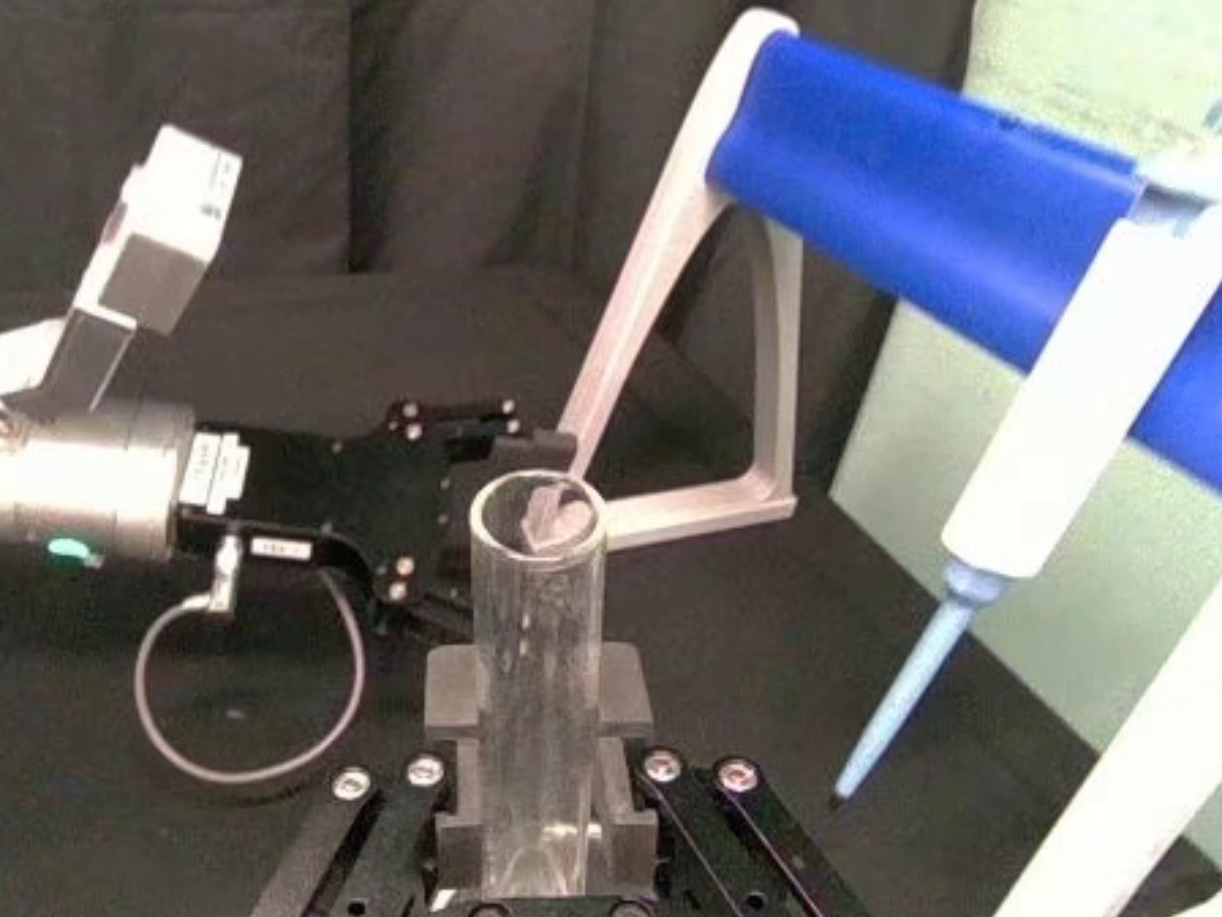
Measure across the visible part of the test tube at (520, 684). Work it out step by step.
Actual size ≈ 1.5 cm
Edges: (477, 684), (597, 684)
Size in the image = 597 - 477 = 120 px
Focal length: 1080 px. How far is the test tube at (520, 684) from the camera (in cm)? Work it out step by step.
Distance from the camera = focal length × actual size / size in the image = 1080 × 1.5 / 120 = 13.5 cm
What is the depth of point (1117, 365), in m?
0.28
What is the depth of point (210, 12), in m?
0.72
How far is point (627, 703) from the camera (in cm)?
14.4
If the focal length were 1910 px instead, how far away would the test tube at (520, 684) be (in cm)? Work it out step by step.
Distance from the camera = focal length × actual size / size in the image = 1910 × 1.5 / 120 = 23.9 cm
